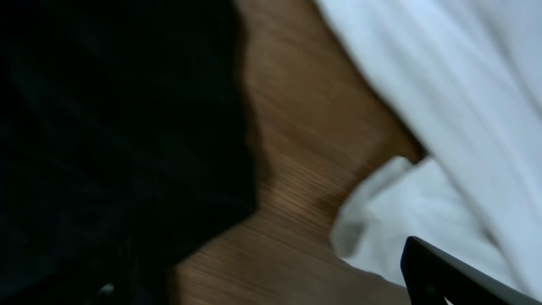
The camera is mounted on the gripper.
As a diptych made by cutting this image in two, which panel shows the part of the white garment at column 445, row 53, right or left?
Right
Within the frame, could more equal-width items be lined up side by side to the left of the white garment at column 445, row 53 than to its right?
Yes
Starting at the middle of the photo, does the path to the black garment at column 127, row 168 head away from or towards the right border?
Away from
